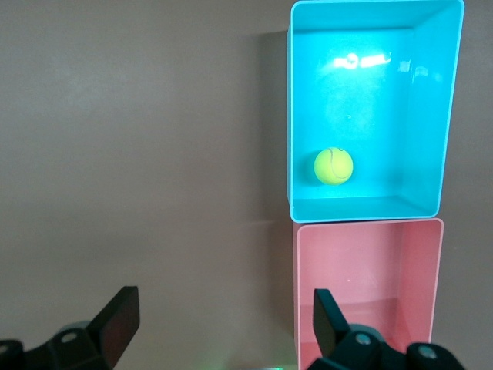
claw alignment to the yellow-green tennis ball ... 15.5cm to the right / 5.4cm up
end effector to the yellow-green tennis ball axial ... 33.9cm
